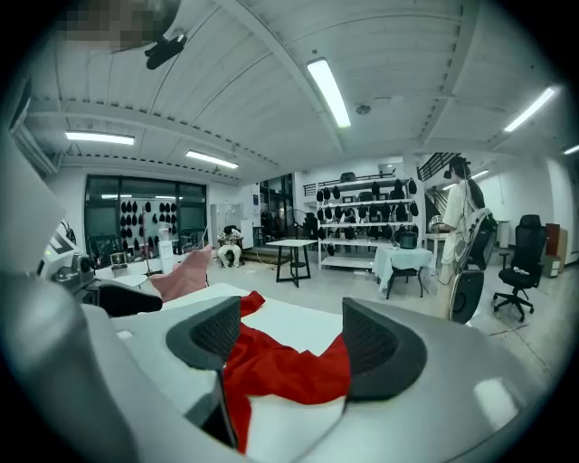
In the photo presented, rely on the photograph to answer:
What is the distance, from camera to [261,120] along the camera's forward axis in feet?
6.408

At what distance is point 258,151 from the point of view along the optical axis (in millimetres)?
3041

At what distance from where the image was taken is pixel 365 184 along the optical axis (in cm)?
243.7

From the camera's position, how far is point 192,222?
384.0 cm

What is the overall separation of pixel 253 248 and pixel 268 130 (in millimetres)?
3960

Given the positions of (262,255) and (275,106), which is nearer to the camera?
(275,106)

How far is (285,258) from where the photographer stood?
3.872 m

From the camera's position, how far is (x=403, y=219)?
214.6 centimetres

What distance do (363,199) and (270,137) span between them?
2.316 meters

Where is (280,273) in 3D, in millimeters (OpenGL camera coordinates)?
(-168, -903, -2925)

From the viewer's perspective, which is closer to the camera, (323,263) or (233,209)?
(323,263)

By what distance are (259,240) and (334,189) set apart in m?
3.928

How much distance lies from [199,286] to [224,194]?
12.696 feet

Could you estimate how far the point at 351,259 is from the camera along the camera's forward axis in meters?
2.999

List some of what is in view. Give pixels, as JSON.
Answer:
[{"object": "sleeve", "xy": [284, 368]}]

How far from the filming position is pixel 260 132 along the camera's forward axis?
7.535ft

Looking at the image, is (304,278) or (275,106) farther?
(304,278)

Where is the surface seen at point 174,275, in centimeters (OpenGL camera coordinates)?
(-123.7, -46.6, -119.1)
